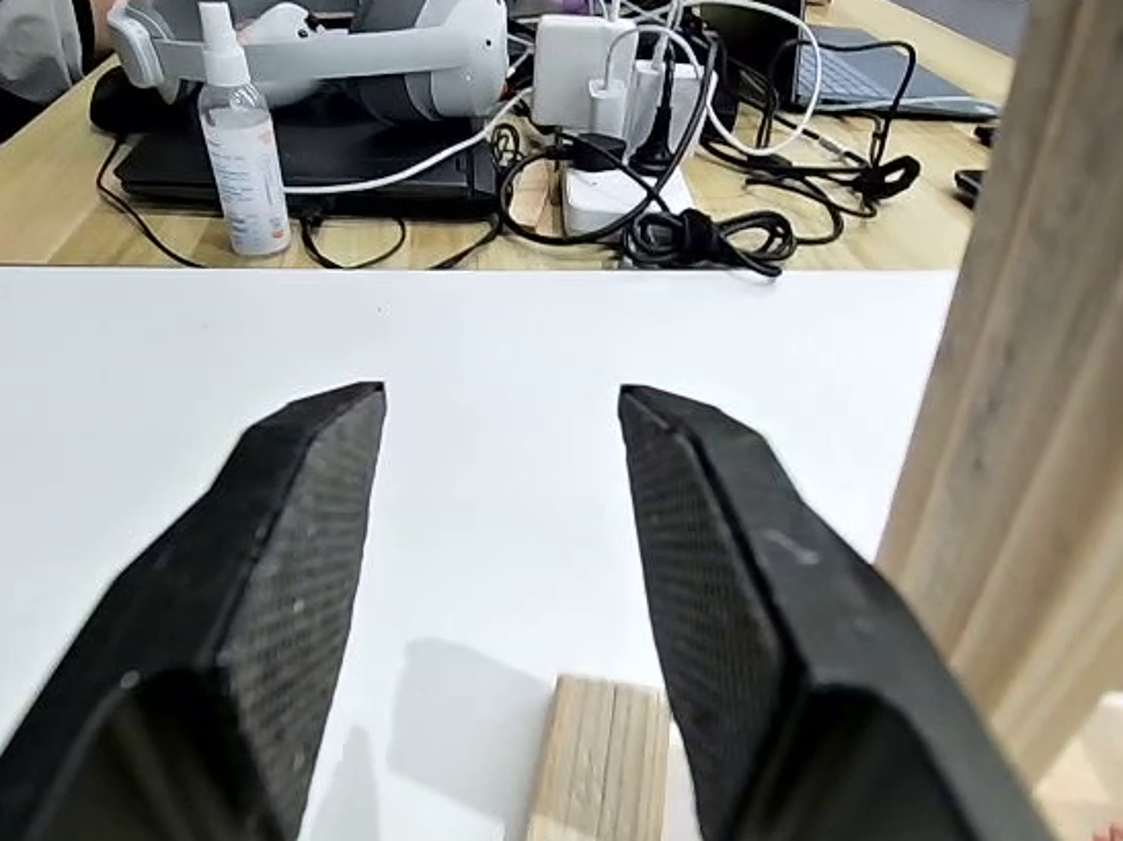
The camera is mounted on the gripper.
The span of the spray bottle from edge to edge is 4 cm.
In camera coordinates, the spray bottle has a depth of 35 cm.
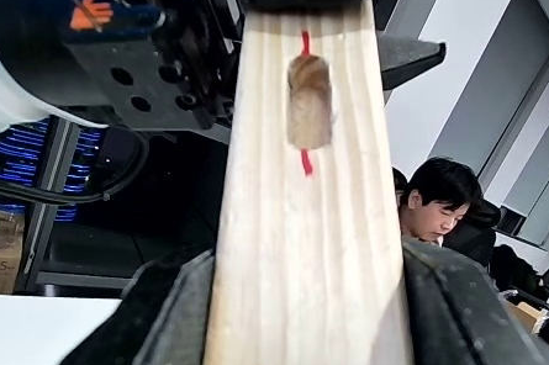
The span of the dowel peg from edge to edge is 1 cm.
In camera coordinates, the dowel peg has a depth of 10 cm.
